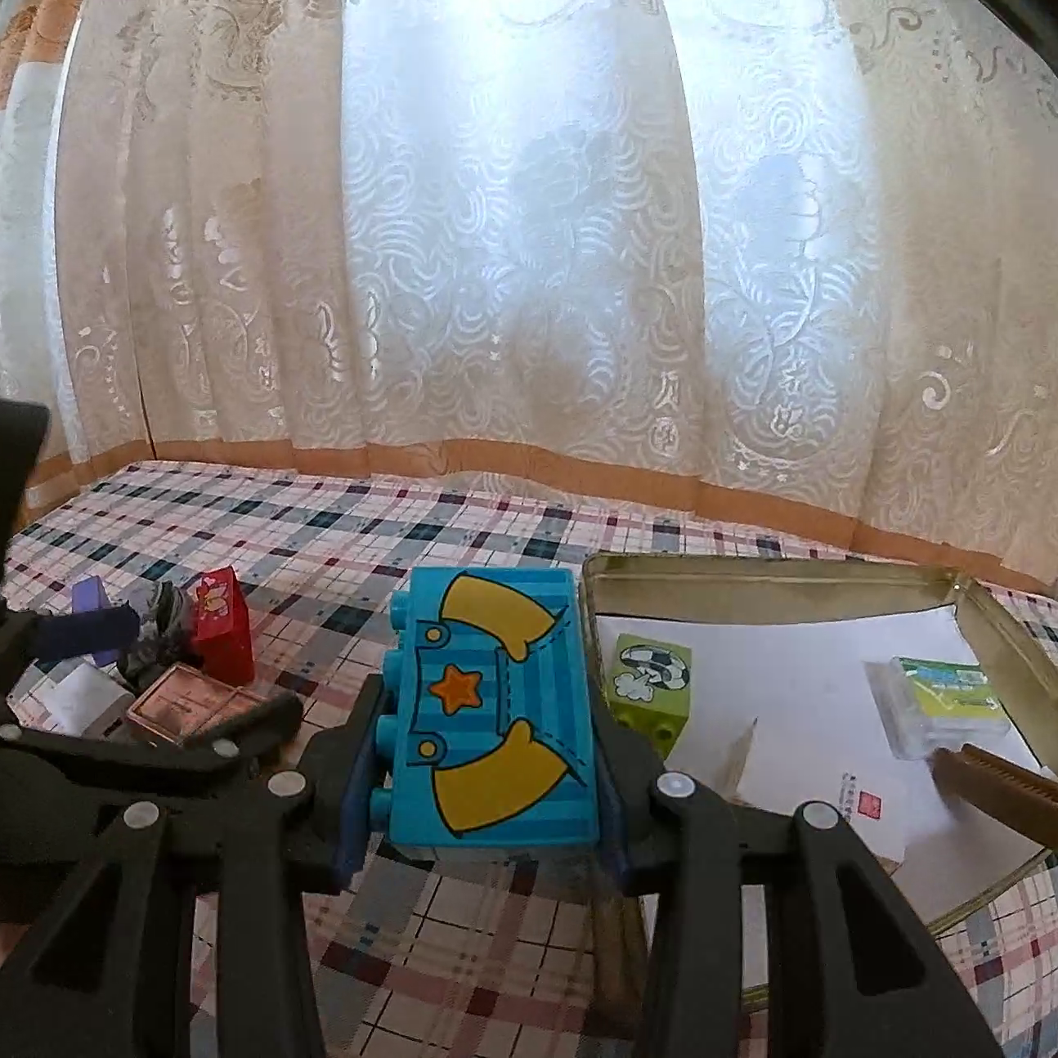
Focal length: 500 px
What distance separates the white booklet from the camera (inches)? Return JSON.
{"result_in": 5}
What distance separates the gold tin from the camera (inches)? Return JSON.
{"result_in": 9}
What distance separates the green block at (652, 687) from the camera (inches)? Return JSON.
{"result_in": 7}
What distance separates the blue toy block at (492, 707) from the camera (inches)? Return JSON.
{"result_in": 4}
